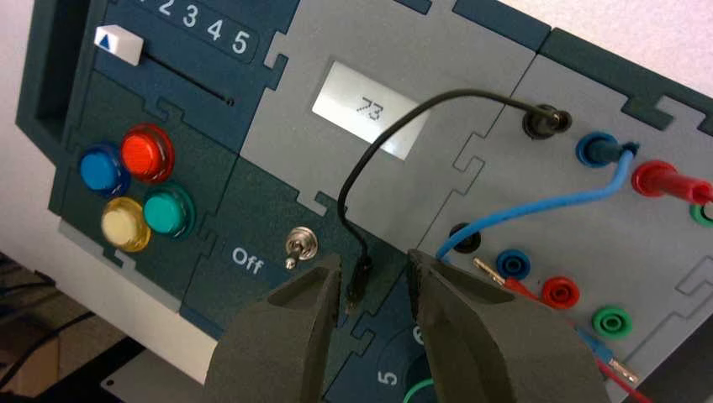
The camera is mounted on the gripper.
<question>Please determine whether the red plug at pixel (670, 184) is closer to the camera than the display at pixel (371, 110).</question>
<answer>yes</answer>
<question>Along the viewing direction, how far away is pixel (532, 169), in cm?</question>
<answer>It's 14.7 cm away.</answer>
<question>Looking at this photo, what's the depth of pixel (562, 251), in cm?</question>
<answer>I'd estimate 15.0 cm.</answer>
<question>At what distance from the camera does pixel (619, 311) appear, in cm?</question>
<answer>I'd say 14.6 cm.</answer>
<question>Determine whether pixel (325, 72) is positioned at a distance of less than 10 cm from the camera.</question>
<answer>no</answer>
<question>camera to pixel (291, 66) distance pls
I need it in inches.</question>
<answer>Pixel (291, 66) sits about 6.5 in away.</answer>
